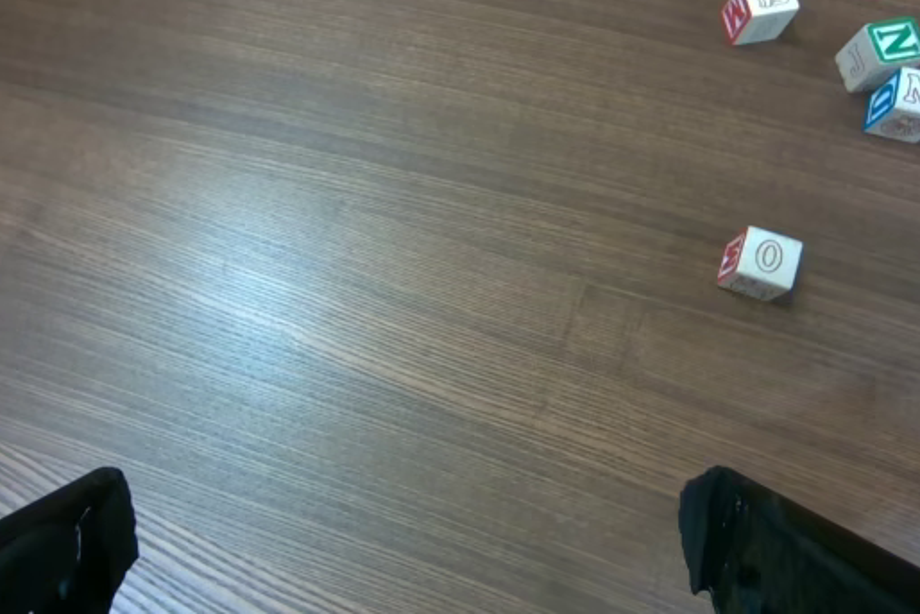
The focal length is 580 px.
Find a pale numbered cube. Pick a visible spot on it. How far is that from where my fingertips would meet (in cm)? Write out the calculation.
Where the fingertips would meet: at (412, 499), depth ≈ 9.5 cm
Pale numbered cube: at (911, 101), depth ≈ 35.3 cm
Ahead = object depth − fingertip depth = 35.3 − 9.5 = 25.8 cm
Right of the fingertips ≈ 30.4 cm
Down from the fingertips ≈ -15.2 cm
Distance = √(ahead² + right² + down²) = √(25.8² + 30.4² + (-15.2)²) = 42.7 cm
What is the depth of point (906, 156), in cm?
37.6
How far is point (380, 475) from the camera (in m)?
0.34
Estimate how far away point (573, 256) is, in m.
0.37
